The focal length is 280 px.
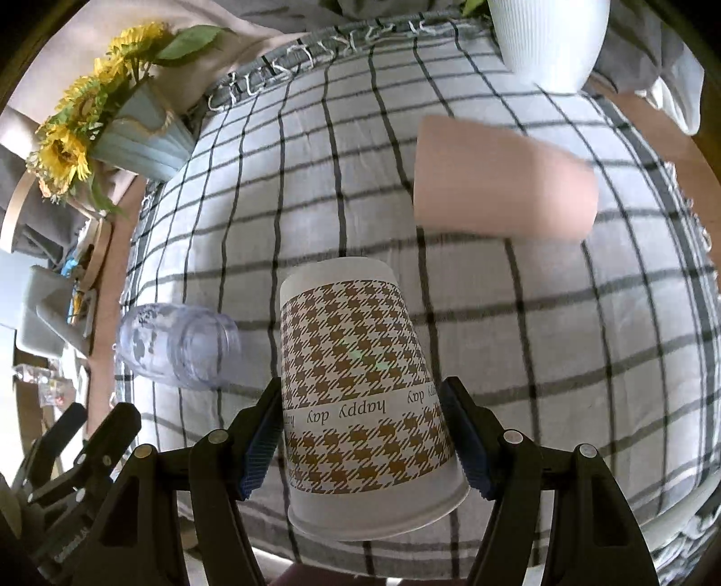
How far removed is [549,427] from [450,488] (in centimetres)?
10.5

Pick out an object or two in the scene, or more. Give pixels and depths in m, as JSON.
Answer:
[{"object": "pink cup", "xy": [500, 180], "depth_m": 0.117}, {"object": "white paper cup", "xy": [360, 387], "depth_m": 0.080}]

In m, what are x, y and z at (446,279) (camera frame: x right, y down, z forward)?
(0.053, -0.020, 0.172)

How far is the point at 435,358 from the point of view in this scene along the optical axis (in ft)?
0.535

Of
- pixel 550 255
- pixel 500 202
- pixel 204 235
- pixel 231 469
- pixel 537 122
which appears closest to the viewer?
pixel 231 469

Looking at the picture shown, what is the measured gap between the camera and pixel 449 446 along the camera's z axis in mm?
81

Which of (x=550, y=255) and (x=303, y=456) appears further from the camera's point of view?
(x=550, y=255)

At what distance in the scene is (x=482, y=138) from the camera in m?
0.114

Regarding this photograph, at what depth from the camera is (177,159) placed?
0.318 metres

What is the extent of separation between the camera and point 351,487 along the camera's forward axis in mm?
67

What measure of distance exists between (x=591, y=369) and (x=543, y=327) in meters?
0.046

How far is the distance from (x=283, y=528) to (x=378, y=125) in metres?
0.360

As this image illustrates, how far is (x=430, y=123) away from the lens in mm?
120

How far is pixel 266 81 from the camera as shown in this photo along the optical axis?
0.310m

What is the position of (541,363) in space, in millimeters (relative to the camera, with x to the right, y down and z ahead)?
(107, 32, 142)

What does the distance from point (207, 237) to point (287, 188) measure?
0.338ft

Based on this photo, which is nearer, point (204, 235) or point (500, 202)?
point (500, 202)

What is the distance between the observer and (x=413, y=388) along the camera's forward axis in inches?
3.29
